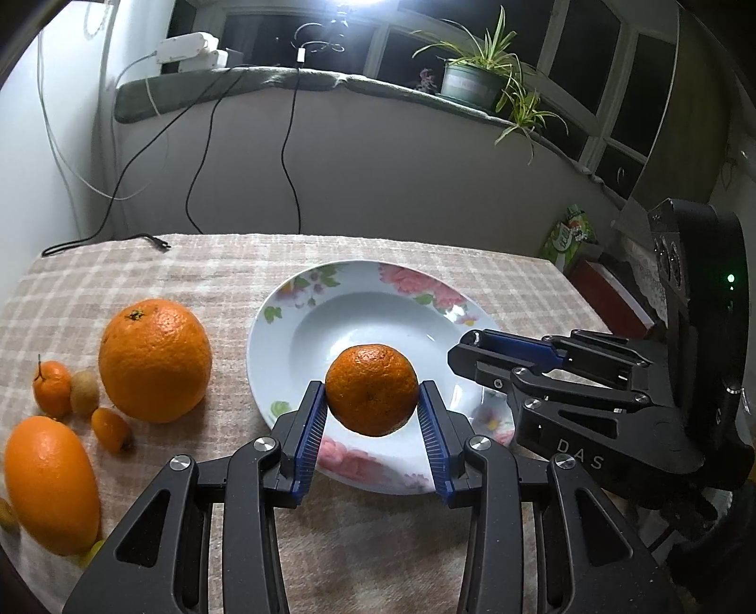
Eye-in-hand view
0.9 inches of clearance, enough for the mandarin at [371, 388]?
Nope.
